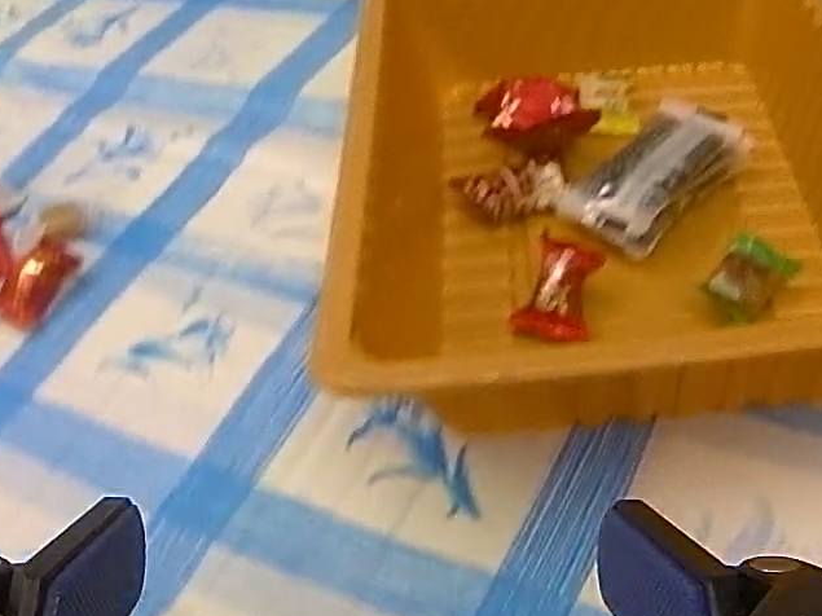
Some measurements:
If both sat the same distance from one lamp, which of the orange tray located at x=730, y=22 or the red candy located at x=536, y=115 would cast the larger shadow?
the orange tray
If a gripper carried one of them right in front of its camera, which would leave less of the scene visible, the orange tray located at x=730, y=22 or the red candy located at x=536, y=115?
the orange tray
